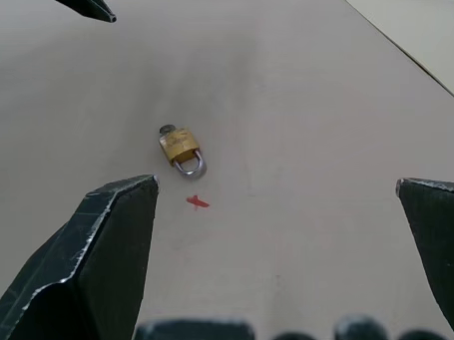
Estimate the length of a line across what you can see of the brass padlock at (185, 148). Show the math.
Real size ≈ 2.2 cm
Edges: (167, 158), (197, 143)
Size in pixels = √((197 − 167)² + (158 − 143)²) = 34 px
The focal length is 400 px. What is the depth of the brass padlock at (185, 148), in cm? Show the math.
Depth = focal length × real size / size in pixels = 400 × 2.2 / 34 = 25.9 cm
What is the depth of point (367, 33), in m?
0.359
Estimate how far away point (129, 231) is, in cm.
7.8
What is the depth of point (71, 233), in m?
0.065
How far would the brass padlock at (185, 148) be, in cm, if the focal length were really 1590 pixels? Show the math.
Depth = focal length × real size / size in pixels = 1590 × 2.2 / 34 = 102.9 cm
